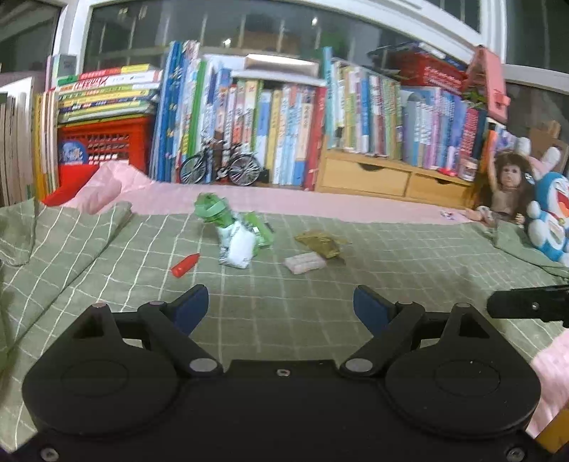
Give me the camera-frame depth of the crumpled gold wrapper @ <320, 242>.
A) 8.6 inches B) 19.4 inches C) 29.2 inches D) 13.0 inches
D
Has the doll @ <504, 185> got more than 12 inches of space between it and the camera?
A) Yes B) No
A
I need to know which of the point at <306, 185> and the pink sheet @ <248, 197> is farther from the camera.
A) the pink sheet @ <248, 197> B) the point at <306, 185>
B
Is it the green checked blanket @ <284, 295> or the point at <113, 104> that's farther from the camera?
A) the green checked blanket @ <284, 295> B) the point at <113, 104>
B
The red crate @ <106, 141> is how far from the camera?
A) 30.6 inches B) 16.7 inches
B
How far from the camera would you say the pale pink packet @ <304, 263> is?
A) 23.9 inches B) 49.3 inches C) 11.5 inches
C
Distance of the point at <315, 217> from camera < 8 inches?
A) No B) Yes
A
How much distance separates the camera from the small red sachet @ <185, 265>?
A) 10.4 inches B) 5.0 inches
A
